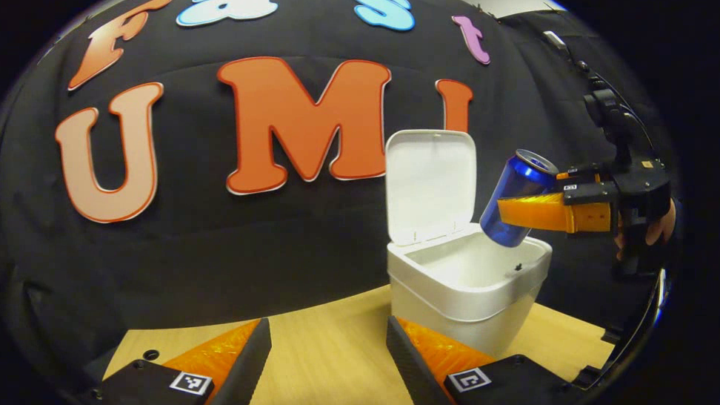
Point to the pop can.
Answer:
(519, 179)

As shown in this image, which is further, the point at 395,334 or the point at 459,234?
the point at 459,234

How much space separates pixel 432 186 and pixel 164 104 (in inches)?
19.86

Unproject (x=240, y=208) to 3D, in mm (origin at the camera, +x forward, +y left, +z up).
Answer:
(402, 222, -10)

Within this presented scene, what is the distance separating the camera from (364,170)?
0.503m

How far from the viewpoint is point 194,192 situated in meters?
0.350

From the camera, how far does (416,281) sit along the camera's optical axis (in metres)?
0.279

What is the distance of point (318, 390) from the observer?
0.304 meters

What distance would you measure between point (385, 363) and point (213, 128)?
654mm

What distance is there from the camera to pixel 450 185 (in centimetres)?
39.5

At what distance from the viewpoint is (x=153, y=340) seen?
0.334m

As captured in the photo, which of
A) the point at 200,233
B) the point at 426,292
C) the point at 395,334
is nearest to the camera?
the point at 395,334

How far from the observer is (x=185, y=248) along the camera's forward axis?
364 millimetres

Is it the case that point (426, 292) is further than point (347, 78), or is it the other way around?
point (347, 78)

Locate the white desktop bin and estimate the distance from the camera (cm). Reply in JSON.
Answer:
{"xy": [468, 296], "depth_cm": 20.7}

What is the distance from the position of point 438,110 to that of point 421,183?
34.0 cm

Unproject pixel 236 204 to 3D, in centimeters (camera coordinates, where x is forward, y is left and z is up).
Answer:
(39.6, 22.7, -0.1)

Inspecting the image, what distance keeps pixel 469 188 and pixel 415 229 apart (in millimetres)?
148

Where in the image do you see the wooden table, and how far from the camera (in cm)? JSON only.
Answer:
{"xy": [312, 363], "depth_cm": 37.8}

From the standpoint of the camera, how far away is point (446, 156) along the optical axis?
1.241ft
